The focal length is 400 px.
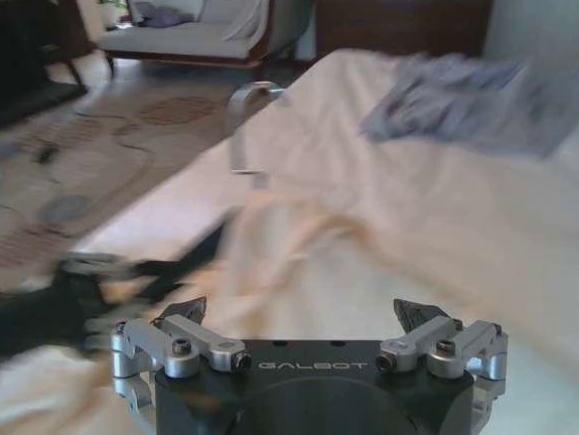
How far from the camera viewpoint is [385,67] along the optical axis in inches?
51.53

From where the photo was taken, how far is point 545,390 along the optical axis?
0.412 metres

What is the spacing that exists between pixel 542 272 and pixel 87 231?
5.421 ft

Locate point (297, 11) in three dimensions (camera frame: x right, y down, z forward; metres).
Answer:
(0.058, -1.501, 2.861)

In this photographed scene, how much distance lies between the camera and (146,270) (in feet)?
1.234

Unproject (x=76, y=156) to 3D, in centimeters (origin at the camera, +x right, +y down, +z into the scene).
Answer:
(-124.2, -35.5, 225.7)

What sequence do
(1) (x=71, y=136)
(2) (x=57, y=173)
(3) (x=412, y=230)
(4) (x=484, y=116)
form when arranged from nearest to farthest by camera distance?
1. (3) (x=412, y=230)
2. (4) (x=484, y=116)
3. (2) (x=57, y=173)
4. (1) (x=71, y=136)

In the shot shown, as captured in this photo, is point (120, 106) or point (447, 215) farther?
point (120, 106)

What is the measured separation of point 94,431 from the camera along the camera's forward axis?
35.7 centimetres

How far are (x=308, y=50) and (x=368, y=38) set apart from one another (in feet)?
2.471

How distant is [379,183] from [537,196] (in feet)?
0.859

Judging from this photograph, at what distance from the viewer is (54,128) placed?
2.613 metres

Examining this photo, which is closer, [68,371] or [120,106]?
[68,371]

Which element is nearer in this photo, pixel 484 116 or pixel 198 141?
pixel 484 116

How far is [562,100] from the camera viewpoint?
97.6cm

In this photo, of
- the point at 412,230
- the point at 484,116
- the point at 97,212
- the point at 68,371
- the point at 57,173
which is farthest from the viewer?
the point at 57,173

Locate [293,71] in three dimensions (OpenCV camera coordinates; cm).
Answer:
(3.2, -122.2, 331.0)

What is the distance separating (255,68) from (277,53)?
0.994 ft

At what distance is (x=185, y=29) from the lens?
10.449 feet

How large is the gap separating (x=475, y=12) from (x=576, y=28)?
2.519 feet

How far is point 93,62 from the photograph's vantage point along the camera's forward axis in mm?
3931

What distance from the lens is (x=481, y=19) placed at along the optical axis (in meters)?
2.349

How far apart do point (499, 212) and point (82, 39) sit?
471.6 cm
